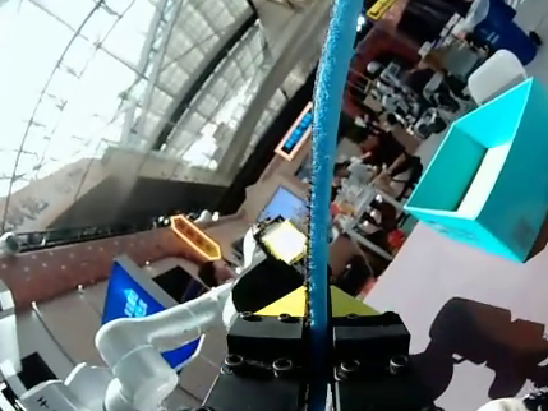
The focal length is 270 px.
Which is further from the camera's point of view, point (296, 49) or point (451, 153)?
point (296, 49)

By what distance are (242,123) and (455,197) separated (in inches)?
262.33

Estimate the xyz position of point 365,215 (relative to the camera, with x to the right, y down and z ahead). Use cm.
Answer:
(97.6, 10.9, 275.5)

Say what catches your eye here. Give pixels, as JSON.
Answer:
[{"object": "insole", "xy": [334, 130]}]

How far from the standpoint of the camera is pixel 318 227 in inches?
3.17

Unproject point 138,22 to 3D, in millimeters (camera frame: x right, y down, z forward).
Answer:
(-2529, -3049, 3445)

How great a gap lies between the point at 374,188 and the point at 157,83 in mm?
4465

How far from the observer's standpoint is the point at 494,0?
1.463 meters

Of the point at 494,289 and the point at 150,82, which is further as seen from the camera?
the point at 150,82

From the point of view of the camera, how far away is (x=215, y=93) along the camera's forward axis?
5895mm

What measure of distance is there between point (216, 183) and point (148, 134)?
265.3 cm

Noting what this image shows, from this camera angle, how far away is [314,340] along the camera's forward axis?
0.082 meters

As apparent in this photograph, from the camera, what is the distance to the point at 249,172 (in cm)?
771.2

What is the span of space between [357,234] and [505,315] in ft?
7.606

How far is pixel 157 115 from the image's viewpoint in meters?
5.016

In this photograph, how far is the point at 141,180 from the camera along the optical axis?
536.0 centimetres

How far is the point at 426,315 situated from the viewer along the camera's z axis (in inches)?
19.15

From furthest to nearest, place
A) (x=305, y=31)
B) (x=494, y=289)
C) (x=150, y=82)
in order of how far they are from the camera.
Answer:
(x=305, y=31) → (x=150, y=82) → (x=494, y=289)
